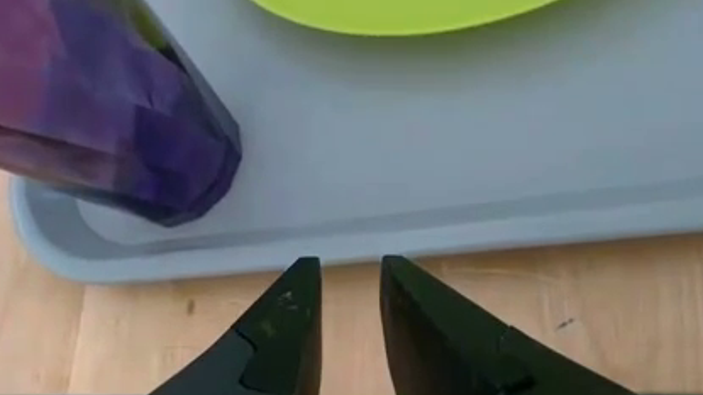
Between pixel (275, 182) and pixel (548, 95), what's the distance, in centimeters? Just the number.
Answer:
11.1
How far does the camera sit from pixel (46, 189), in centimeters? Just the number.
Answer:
25.7
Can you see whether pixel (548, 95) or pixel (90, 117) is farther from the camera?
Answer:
pixel (548, 95)
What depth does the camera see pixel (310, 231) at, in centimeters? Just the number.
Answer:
21.7
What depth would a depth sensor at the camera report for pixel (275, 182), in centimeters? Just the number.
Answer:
22.9
